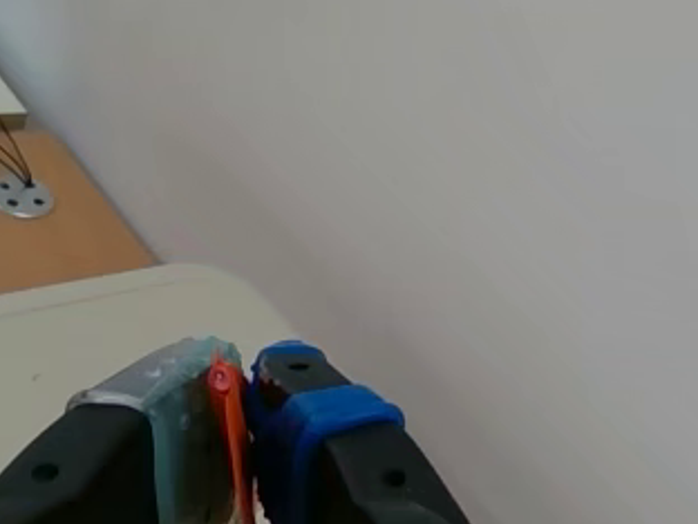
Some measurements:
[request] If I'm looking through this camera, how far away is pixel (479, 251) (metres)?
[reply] 0.705 metres or so.
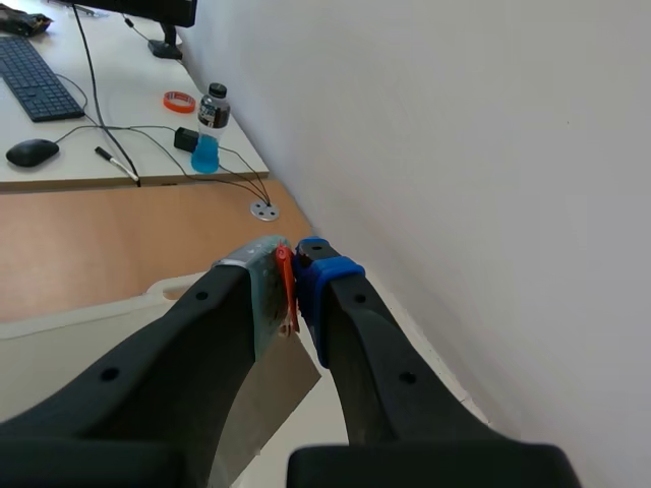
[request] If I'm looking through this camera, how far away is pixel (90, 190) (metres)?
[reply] 0.852 metres or so.
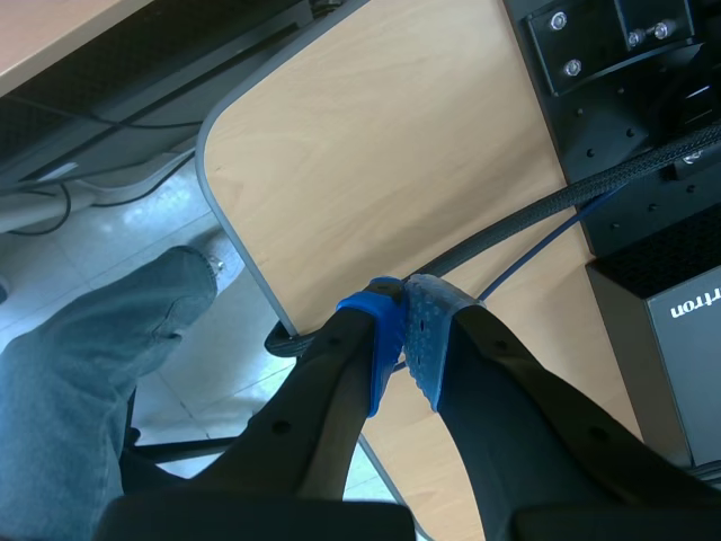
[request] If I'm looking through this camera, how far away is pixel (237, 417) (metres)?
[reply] 1.202 metres or so.
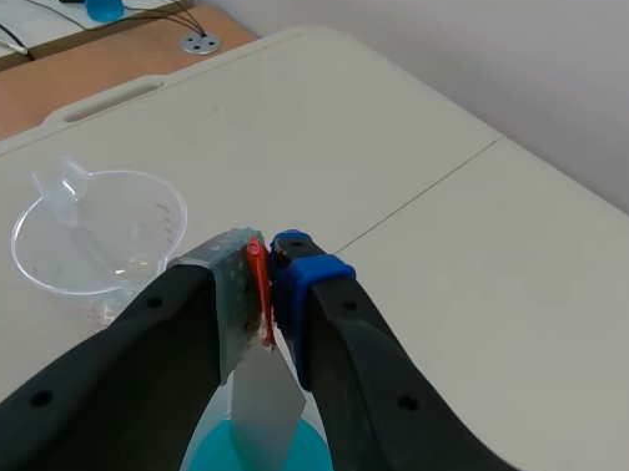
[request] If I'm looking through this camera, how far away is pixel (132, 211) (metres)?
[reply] 0.317 metres or so.
